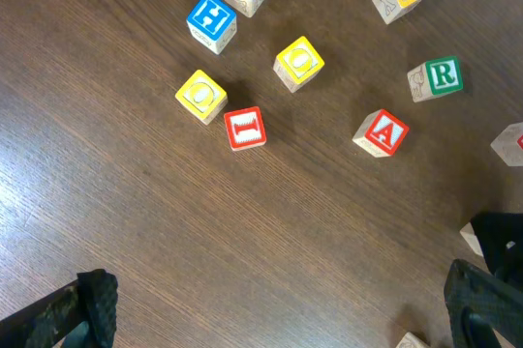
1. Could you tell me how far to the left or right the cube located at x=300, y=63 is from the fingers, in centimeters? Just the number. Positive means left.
-2.4
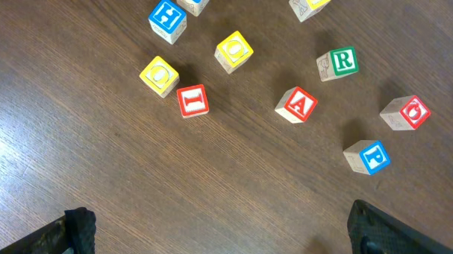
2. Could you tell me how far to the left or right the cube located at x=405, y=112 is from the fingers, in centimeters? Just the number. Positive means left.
-22.5
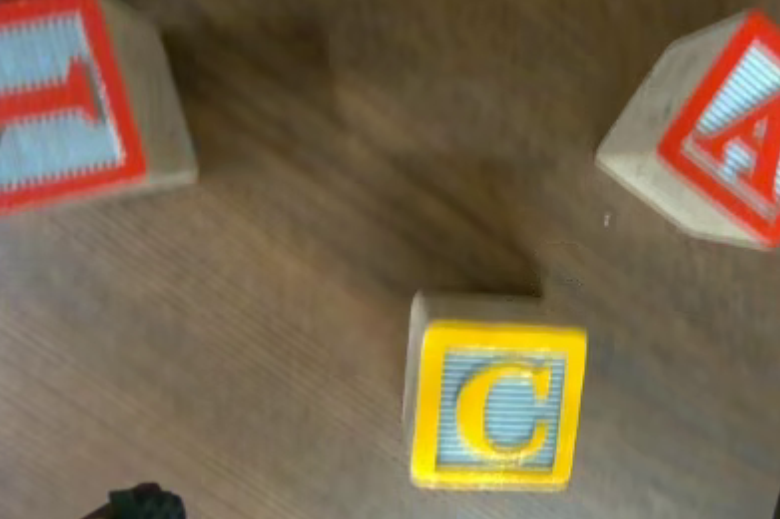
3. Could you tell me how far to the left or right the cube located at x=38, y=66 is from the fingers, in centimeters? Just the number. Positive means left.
6.3
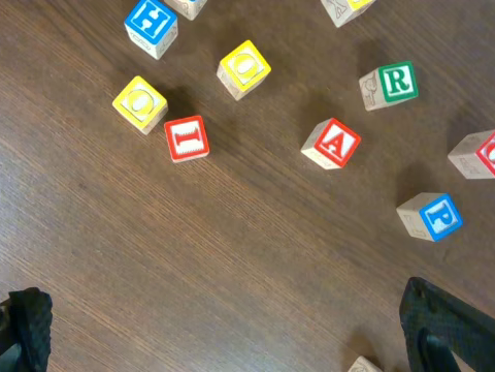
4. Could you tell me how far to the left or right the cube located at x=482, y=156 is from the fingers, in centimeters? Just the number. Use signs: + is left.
-22.3
